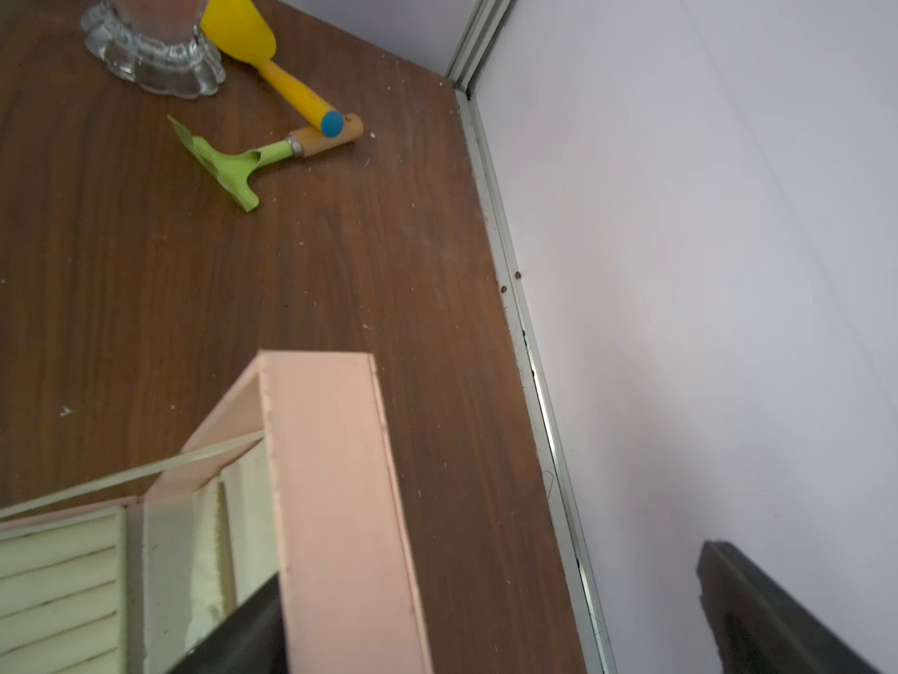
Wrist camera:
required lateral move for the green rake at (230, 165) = Left
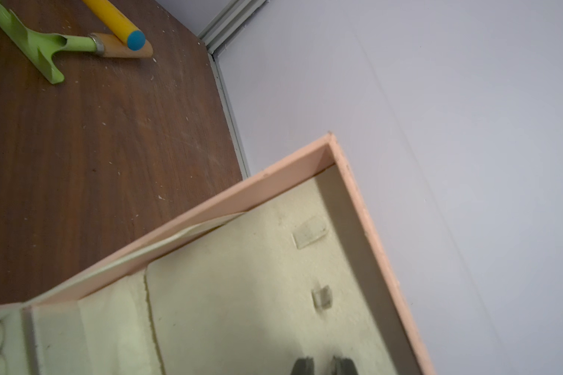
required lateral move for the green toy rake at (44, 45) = Left
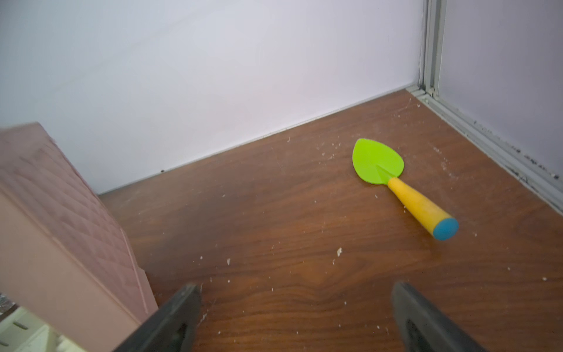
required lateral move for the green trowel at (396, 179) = Right
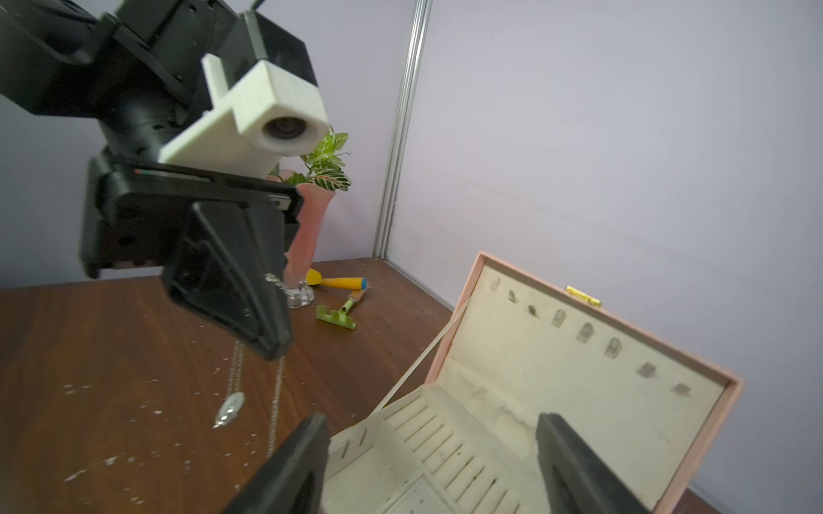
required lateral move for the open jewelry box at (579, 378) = Right
